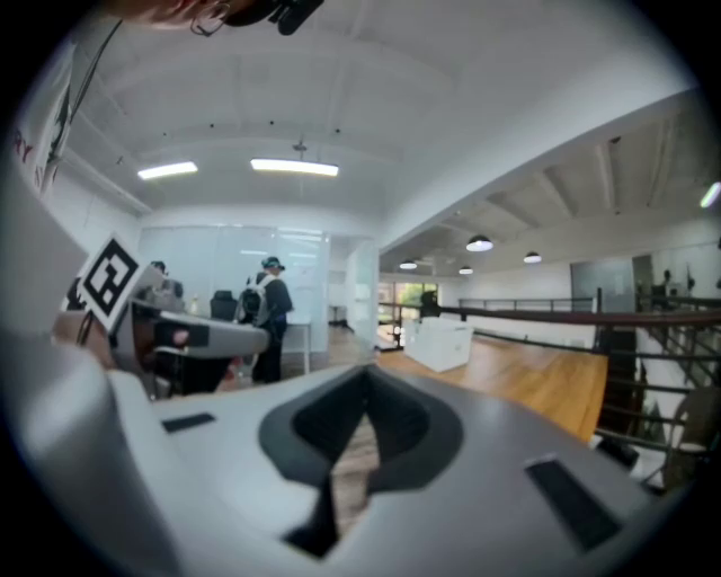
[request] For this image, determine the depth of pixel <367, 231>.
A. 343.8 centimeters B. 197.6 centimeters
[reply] A.
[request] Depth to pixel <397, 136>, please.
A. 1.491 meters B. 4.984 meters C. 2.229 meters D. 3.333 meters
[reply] C.
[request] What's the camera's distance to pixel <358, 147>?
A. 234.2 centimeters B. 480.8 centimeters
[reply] A.
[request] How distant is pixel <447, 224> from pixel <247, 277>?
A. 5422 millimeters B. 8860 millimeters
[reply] A.
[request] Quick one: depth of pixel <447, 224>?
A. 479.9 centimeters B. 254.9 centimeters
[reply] A.
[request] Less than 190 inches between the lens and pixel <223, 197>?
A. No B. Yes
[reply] B.
